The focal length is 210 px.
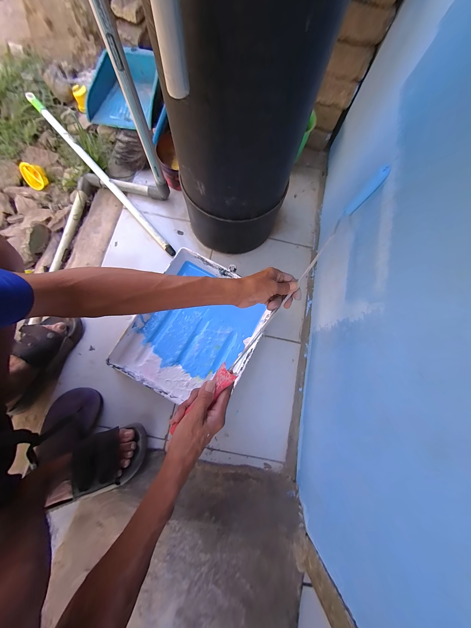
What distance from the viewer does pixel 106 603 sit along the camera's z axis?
0.759 feet

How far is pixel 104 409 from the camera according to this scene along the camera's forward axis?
19.89 inches

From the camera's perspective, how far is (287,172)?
43.4 cm

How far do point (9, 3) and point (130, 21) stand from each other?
27.19 inches

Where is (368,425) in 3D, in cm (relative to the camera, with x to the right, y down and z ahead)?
(28.5, 23.8, 44.4)

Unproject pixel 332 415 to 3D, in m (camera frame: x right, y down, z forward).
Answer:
(0.232, 0.244, 0.498)

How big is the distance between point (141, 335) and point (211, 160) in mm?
403

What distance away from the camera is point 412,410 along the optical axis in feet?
1.331

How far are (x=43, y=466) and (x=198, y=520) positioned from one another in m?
0.326

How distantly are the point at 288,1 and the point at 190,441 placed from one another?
50.0 centimetres

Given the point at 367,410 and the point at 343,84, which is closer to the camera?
the point at 367,410

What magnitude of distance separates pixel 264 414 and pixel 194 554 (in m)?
0.285

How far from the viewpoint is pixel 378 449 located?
16.50 inches

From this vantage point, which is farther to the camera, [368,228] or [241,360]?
[241,360]

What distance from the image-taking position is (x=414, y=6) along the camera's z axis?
40.8cm

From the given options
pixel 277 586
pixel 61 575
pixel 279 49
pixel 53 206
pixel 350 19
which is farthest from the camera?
pixel 53 206

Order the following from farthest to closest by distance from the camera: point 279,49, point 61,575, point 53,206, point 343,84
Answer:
point 53,206 > point 343,84 > point 61,575 > point 279,49

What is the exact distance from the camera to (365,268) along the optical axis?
38.6 centimetres

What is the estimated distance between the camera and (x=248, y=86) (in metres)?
0.261

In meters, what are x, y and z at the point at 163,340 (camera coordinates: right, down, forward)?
(-0.181, 0.066, 0.523)

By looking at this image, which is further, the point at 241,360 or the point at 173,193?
the point at 173,193

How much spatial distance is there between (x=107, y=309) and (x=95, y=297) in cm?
2.9

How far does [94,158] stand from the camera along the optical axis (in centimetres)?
63.9
